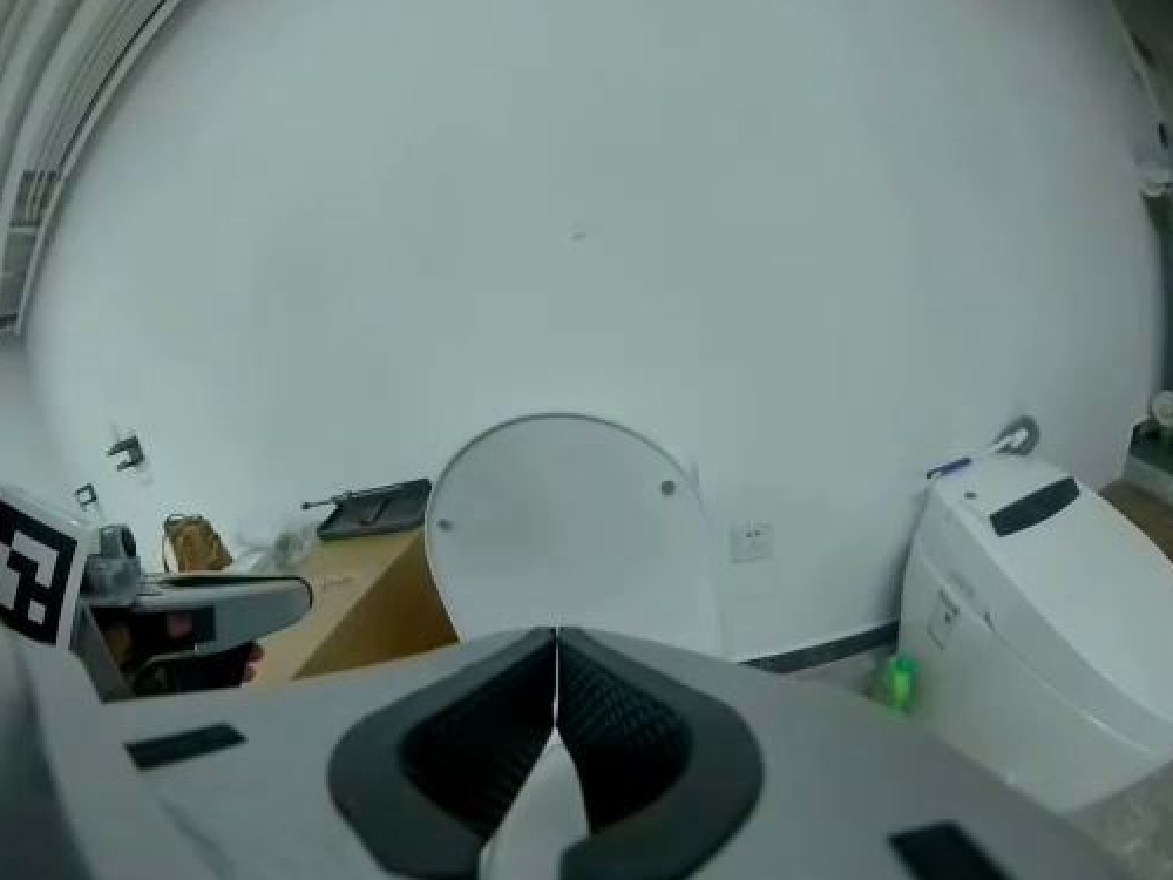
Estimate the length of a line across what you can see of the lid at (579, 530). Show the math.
Actual size: about 34.6 cm
Endpoints: (427, 520), (708, 539)
Apparent size = sqrt((708 - 427)^2 + (539 - 520)^2) = 282 px
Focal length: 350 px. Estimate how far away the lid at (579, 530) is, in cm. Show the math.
Distance from the camera = focal length * actual size / apparent size = 350 * 34.6 / 282 = 42.9 cm
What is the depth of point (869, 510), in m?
0.567
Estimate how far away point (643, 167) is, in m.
0.458
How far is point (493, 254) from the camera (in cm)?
53.7
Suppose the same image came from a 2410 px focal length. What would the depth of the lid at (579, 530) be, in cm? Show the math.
Distance from the camera = focal length * actual size / apparent size = 2410 * 34.6 / 282 = 295.7 cm
